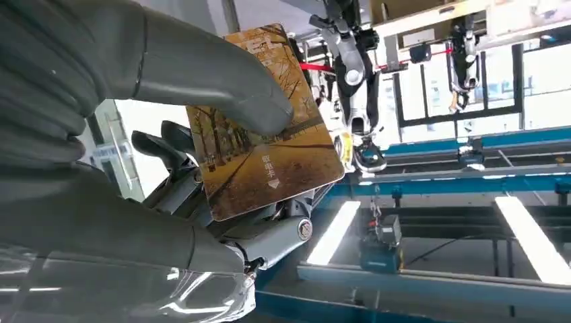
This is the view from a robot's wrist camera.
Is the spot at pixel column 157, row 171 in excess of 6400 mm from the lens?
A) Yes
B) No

B

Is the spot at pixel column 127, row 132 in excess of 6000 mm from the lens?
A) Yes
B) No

B

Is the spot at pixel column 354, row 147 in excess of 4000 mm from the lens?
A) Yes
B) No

B

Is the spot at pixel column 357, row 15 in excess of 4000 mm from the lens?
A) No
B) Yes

A

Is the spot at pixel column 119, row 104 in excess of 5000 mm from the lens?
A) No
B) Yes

A

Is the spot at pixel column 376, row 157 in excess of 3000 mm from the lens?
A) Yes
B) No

B

